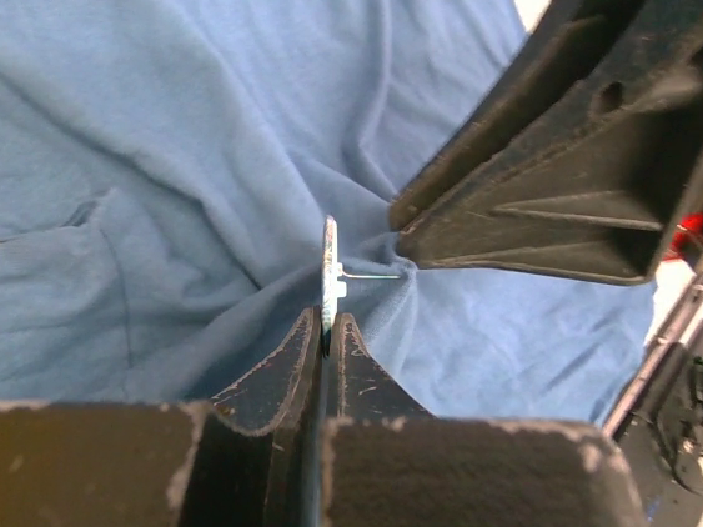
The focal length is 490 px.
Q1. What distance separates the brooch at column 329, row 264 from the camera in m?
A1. 0.132 m

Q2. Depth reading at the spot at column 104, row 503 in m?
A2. 0.030 m

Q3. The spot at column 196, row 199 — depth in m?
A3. 0.199 m

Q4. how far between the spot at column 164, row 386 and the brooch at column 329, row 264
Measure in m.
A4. 0.093 m

